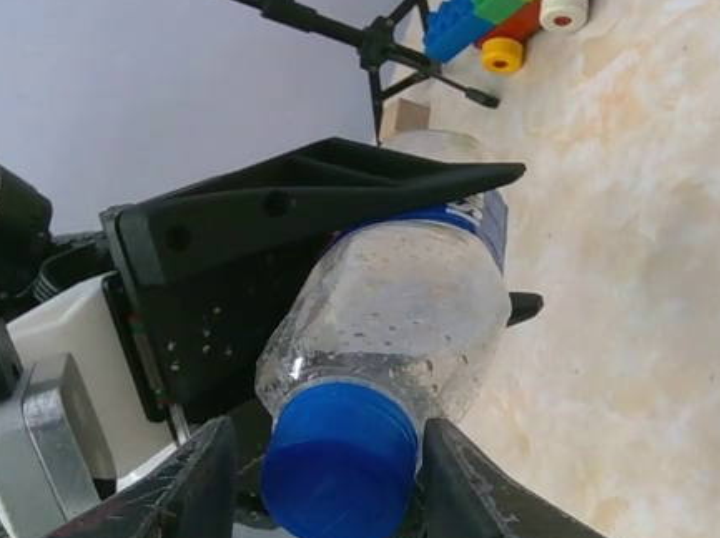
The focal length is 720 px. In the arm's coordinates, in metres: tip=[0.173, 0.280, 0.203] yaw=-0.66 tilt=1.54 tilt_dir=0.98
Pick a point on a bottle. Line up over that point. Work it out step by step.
Bottle: at (381, 347)
Where the gripper would land: (330, 427)
Error right in the picture ≈ 0.002 m
Error up in the picture ≈ 0.022 m
Picture right, in the arm's axes = (cos(yaw), sin(yaw)) = (cos(-0.66), sin(-0.66)) = (0.790, -0.613)
Picture up, in the arm's axes = (-sin(yaw), cos(yaw)) = (0.613, 0.790)
Move = error right × picture right + error up × picture up = 0.002 × (0.790, -0.613) + 0.022 × (0.613, 0.790) = (0.015, 0.016) m
New position = tip + move = (0.173, 0.280) + (0.015, 0.016) = (0.188, 0.296) m
Distance to move = √(0.015² + 0.016²) = 0.022 m
Lined up before the move (within 0.02 m)? 0.022 ≥ 0.02, so no
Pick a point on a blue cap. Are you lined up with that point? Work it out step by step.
Blue cap: at (341, 452)
Where the gripper would land: (330, 427)
Error right in the picture ≈ 0.011 m
Error up in the picture ≈ -0.011 m
Picture right, in the arm's axes = (cos(yaw), sin(yaw)) = (cos(-0.66), sin(-0.66)) = (0.790, -0.613)
Picture up, in the arm's axes = (-sin(yaw), cos(yaw)) = (0.613, 0.790)
Move = error right × picture right + error up × picture up = 0.011 × (0.790, -0.613) + (-0.011) × (0.613, 0.790) = (0.002, -0.015) m
New position = tip + move = (0.173, 0.280) + (0.002, -0.015) = (0.175, 0.265) m
Distance to move = √(0.002² + (-0.015)²) = 0.015 m
Lined up (within 0.02 m)? 0.015 < 0.02, so yes
